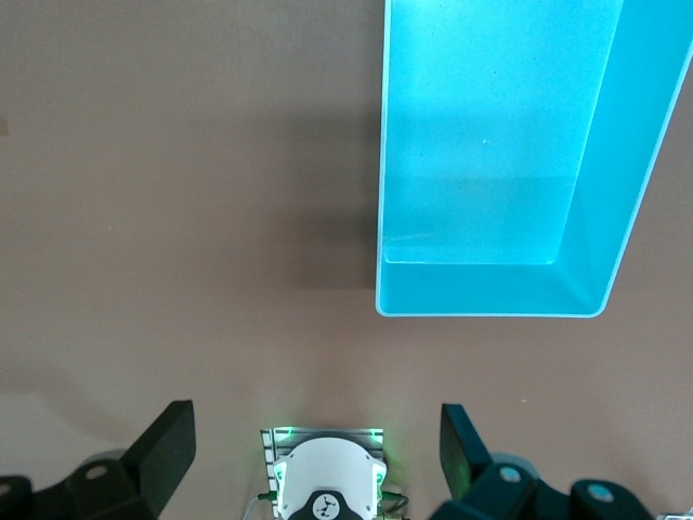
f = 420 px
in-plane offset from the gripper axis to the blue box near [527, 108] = 0.204 metres right and 0.189 metres up
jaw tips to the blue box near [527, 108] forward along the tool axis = 0.301 metres
